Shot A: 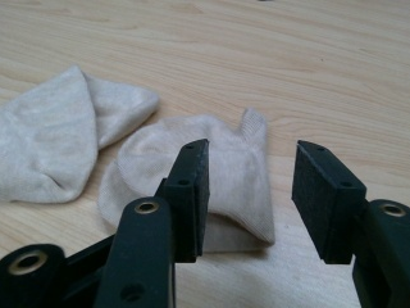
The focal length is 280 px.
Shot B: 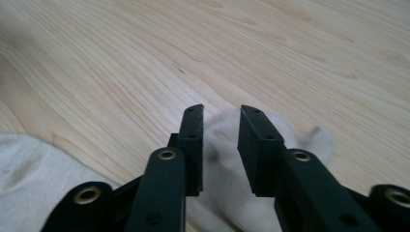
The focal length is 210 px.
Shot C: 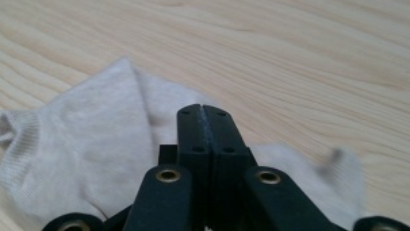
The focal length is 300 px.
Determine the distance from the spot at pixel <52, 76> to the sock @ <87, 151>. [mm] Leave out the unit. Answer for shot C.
86
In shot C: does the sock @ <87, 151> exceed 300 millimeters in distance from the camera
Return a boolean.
False
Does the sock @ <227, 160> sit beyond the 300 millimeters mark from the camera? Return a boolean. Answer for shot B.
False
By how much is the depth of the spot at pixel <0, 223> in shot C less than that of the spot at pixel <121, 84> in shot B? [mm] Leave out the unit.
50
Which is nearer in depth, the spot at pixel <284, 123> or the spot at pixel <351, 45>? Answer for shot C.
spot at pixel <284, 123>
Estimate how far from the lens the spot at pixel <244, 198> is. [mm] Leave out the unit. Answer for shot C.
72
